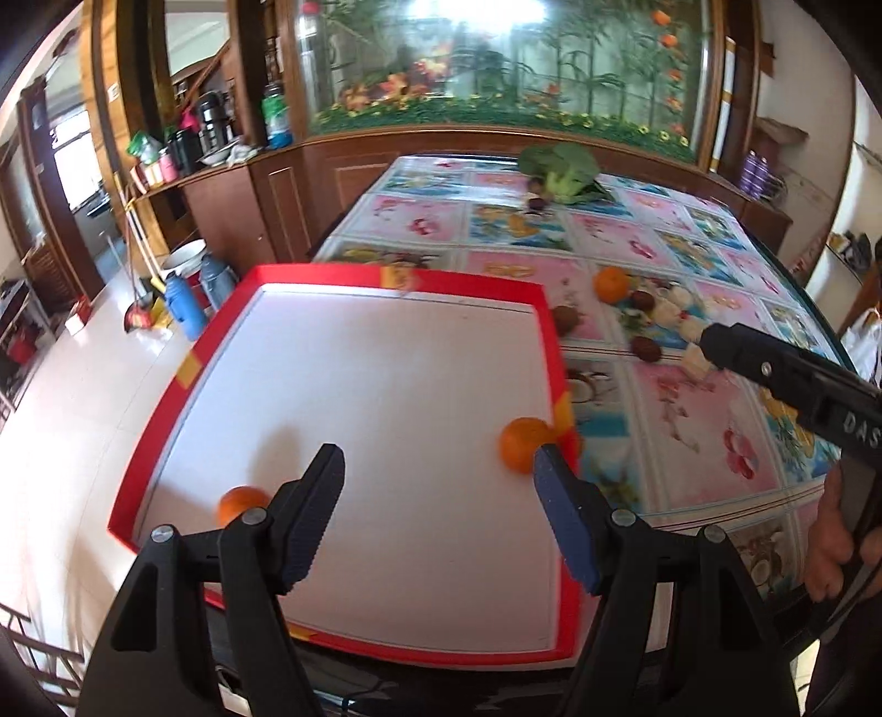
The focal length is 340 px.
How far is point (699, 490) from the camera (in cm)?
15.8
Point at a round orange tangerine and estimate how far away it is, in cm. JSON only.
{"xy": [522, 437], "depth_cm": 16.7}
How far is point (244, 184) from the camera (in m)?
1.046
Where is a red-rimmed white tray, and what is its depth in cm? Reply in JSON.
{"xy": [439, 563], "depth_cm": 14.2}
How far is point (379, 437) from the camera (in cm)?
18.9
